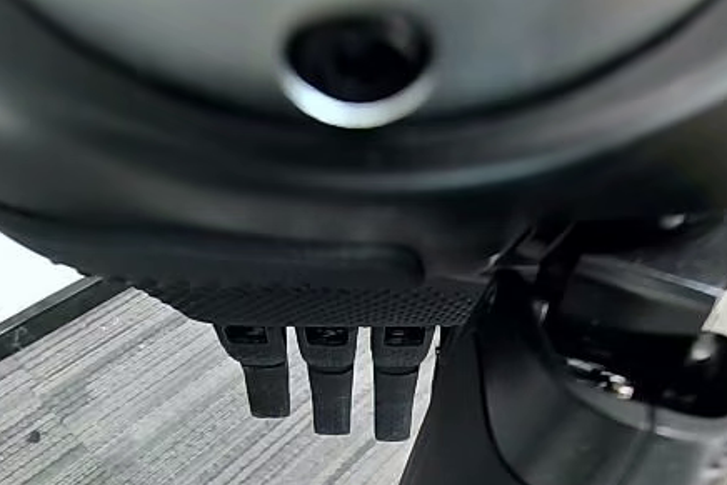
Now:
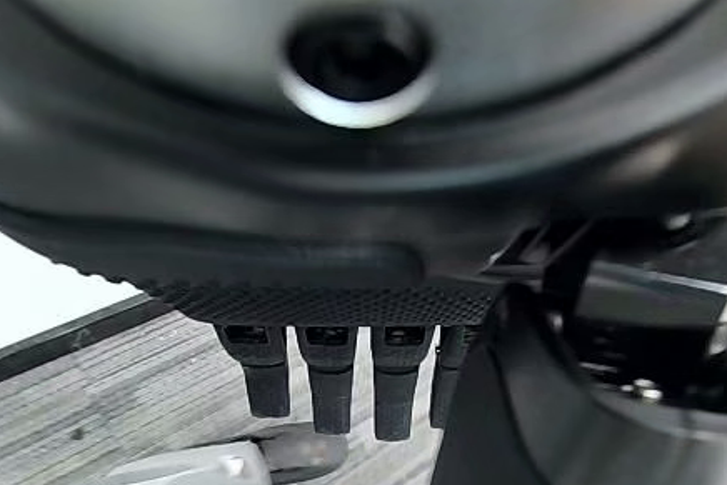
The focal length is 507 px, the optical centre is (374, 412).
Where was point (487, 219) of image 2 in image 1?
on the gripper
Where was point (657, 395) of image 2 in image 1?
on the gripper
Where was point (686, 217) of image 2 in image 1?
on the gripper
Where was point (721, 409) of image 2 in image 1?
on the gripper
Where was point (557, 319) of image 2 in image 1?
on the gripper
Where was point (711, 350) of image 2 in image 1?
on the gripper
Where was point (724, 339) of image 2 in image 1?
on the gripper
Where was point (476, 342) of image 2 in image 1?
on the gripper
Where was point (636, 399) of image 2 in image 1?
on the gripper
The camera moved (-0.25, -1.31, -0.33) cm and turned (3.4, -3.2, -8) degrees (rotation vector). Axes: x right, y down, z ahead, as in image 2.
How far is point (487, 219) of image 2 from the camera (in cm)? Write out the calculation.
In image 1: it moves with the camera, so can't triangulate
Depth by eye ≈ 5.0 cm
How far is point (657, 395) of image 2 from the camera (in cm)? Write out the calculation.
In image 1: it moves with the camera, so can't triangulate
Depth by eye ≈ 5.3 cm
